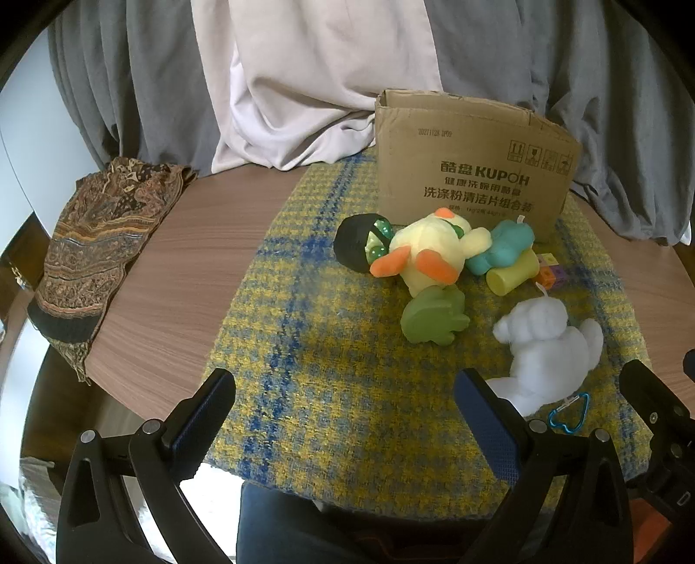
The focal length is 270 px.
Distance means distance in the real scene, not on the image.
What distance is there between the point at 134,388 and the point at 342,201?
37.6 centimetres

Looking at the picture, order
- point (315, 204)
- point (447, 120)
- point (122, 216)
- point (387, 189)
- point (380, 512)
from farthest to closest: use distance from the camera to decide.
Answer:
point (122, 216) → point (315, 204) → point (387, 189) → point (447, 120) → point (380, 512)

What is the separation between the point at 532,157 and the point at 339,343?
274mm

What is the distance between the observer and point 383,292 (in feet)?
0.866

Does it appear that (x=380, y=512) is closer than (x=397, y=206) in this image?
Yes

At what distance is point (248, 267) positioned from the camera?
318 millimetres

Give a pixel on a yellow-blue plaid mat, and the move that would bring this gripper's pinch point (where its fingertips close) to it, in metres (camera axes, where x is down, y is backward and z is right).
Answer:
[339, 355], offset (0.018, -0.097, -0.004)

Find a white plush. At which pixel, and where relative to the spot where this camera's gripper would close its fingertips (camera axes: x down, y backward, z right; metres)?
[547,352], offset (0.007, -0.021, 0.148)

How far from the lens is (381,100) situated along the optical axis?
25.3 cm

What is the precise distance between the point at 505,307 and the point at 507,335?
0.157 ft

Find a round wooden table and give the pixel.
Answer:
[182,277]

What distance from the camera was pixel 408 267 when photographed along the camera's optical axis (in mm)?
224

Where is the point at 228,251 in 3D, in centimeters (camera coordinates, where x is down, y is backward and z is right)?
(-5.9, -34.5, -16.1)

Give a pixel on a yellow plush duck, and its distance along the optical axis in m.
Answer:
(434, 249), 0.210 m

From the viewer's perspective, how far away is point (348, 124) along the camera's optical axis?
46.1 centimetres

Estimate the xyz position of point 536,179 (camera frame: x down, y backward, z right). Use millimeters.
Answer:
(-125, -217, 209)

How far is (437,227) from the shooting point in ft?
0.722

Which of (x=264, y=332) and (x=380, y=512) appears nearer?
(x=380, y=512)

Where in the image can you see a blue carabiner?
(569,414)

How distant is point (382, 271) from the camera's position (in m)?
0.226

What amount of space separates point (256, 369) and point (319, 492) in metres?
0.121

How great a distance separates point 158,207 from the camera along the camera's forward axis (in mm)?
475

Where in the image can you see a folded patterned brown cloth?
(95,256)
